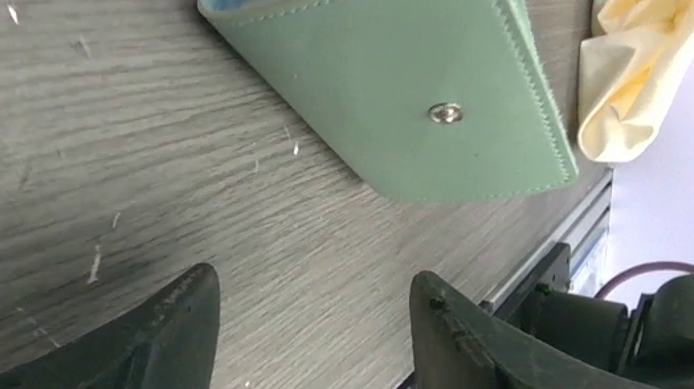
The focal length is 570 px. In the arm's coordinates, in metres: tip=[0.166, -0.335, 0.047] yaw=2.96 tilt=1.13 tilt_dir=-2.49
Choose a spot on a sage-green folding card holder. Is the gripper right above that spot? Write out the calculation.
Sage-green folding card holder: at (397, 40)
Spot straight below the gripper: (219, 267)
Offset right in the picture ≈ 0.010 m
Offset up in the picture ≈ 0.062 m
Picture right, in the arm's axes = (cos(yaw), sin(yaw)) = (cos(2.96), sin(2.96)) = (-0.984, 0.181)
Picture up, in the arm's axes = (-sin(yaw), cos(yaw)) = (-0.181, -0.984)
Move = offset right * picture right + offset up * picture up = 0.010 * (-0.984, 0.181) + 0.062 * (-0.181, -0.984) = (-0.021, -0.059) m
Goal = tip + move = (0.166, -0.335) + (-0.021, -0.059) = (0.145, -0.394) m
Distance to move = sqrt((-0.021)^2 + (-0.059)^2) = 0.063 m
Lined up (within 0.02 m)? 0.063 >= 0.02, so no
